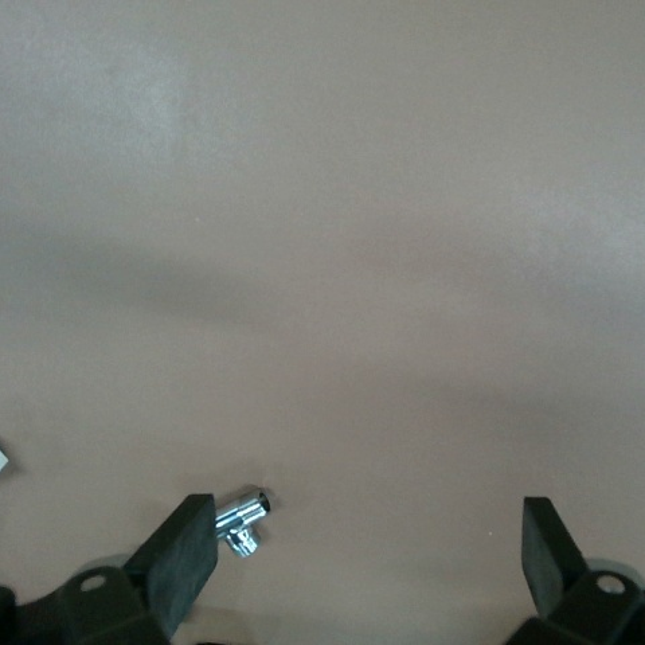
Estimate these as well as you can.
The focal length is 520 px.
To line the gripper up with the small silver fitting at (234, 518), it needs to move 10.5 centimeters to the left.
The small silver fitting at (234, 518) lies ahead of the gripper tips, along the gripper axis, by 18.6 centimeters.
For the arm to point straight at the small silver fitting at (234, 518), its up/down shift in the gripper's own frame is 8.5 centimeters down.
